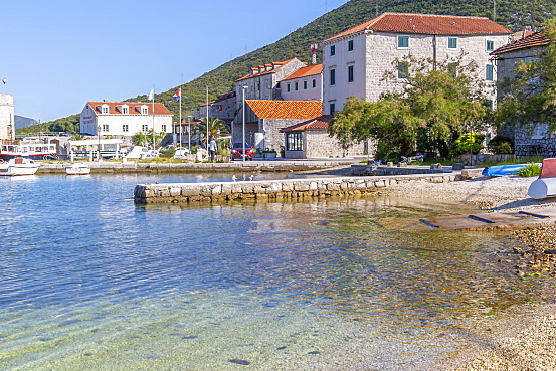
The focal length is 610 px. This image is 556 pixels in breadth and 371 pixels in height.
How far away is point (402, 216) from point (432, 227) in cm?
286

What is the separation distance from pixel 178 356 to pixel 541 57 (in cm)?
3102

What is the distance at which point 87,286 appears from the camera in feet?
37.6

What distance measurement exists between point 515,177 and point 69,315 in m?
24.1

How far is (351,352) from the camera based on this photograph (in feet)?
24.7

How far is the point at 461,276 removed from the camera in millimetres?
11911

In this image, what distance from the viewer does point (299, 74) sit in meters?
76.5

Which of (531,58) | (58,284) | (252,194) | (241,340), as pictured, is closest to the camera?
(241,340)

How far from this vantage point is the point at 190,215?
79.1 feet

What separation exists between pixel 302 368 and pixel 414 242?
9.74 metres

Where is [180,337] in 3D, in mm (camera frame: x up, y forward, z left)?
(-2046, 8170, 1324)

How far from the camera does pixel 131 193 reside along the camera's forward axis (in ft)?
115

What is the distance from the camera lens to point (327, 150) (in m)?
57.8

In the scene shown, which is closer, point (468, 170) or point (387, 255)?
point (387, 255)

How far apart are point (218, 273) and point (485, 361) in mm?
6619

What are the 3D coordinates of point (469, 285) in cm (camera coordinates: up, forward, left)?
(-175, 1120, -334)

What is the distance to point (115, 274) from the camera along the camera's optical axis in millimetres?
12555

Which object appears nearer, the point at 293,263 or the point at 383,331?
the point at 383,331

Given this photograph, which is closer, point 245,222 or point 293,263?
point 293,263

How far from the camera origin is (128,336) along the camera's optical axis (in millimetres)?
8176

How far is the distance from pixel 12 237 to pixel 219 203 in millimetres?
11540

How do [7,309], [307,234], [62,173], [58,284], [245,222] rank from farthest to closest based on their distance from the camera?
[62,173], [245,222], [307,234], [58,284], [7,309]

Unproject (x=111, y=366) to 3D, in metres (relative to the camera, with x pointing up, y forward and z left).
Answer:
(-2.09, 6.92, 1.93)
